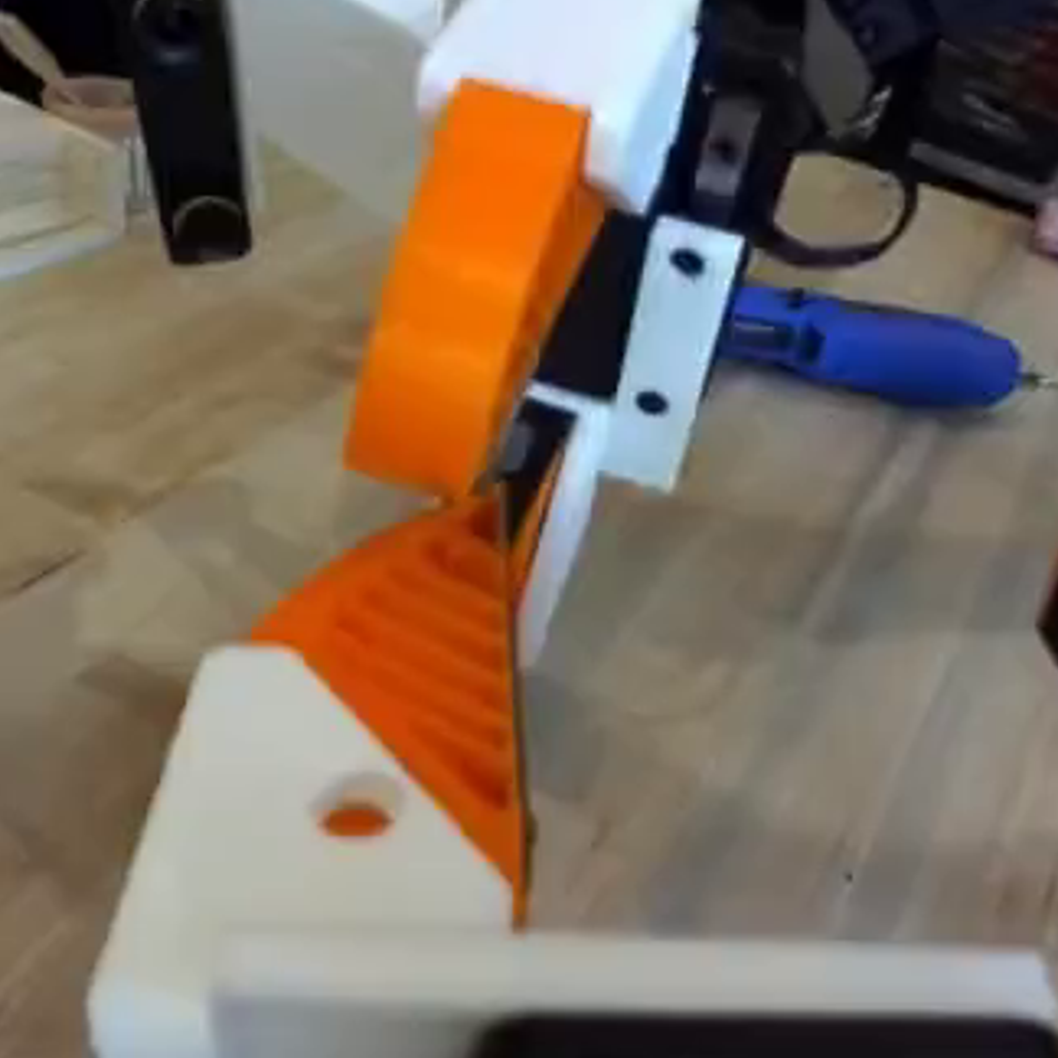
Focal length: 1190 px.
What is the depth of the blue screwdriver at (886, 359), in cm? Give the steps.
Actual span ≈ 4.5 cm
Edge pixels: (880, 395), (896, 308)
Span in pixels = sqrt((896 - 880)^2 + (395 - 308)^2) = 88 px
Distance = focal length * actual span / span in pixels = 1190 * 4.5 / 88 = 60.9 cm
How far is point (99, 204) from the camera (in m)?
0.636
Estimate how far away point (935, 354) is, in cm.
60.5
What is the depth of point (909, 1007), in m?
0.077
